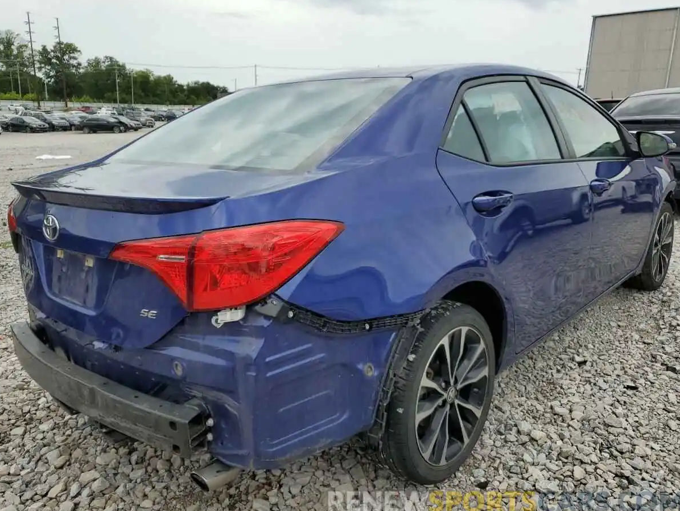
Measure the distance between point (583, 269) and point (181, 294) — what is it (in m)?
2.32

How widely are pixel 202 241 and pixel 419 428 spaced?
1.14 m

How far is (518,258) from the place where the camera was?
8.13 feet

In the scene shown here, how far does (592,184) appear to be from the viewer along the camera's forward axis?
10.1ft

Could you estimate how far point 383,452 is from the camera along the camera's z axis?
2054mm

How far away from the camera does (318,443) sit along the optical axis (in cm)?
180

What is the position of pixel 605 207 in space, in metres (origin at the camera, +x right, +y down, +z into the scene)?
(1.50, -0.27, 3.22)

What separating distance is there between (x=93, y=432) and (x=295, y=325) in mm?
1614

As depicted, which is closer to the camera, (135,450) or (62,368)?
(62,368)

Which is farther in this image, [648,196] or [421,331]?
[648,196]

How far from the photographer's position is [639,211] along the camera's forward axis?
3.72 meters

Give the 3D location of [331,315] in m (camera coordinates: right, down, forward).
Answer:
(-0.03, 0.18, 1.71)

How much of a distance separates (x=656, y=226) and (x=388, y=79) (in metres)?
2.85

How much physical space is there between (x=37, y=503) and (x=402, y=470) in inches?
57.0

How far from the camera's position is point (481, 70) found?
8.64ft

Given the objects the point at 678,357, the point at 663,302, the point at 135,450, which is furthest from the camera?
the point at 663,302

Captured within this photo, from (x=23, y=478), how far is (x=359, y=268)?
177 centimetres

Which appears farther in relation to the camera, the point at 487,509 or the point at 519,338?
the point at 519,338

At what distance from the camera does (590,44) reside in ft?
81.7

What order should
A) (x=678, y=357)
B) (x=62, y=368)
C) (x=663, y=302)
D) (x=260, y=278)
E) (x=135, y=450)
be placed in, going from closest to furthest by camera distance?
1. (x=260, y=278)
2. (x=62, y=368)
3. (x=135, y=450)
4. (x=678, y=357)
5. (x=663, y=302)

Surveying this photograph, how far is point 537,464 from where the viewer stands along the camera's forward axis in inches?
96.4

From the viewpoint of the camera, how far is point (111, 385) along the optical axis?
1845mm

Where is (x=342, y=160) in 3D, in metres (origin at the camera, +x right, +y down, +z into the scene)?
(0.01, -0.32, 1.93)
